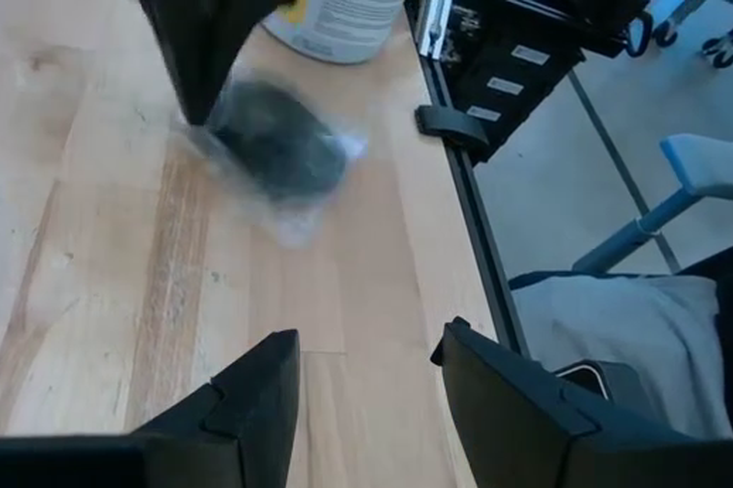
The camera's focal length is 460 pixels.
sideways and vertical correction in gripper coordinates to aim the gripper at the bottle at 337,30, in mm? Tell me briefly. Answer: Move the gripper 3 mm left and 96 mm up.
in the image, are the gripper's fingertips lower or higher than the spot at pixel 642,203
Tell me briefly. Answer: In the image, the gripper's fingertips appear lower than the spot at pixel 642,203.
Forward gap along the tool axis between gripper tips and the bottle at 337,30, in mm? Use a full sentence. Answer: Depth-wise, along the approach, the bottle at 337,30 lies in front of the fingers by 253 mm.
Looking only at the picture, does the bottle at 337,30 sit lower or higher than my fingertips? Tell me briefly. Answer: In the picture, the bottle at 337,30 appears higher than the fingertips.
